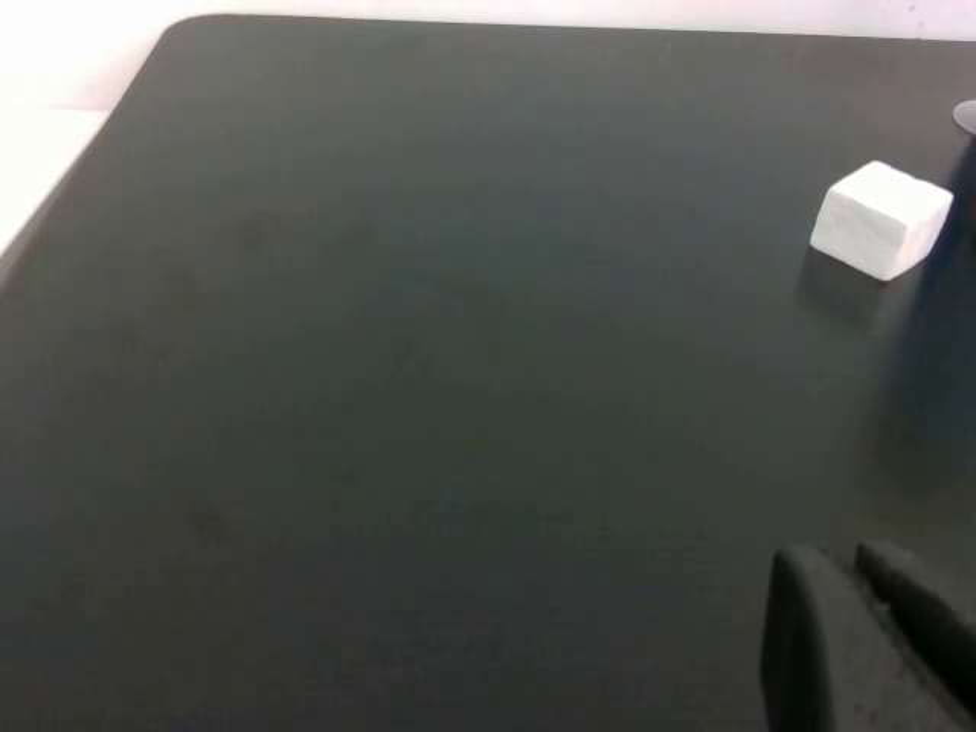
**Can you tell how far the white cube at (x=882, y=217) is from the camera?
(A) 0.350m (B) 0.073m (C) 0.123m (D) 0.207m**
A

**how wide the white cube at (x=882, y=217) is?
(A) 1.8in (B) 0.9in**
A

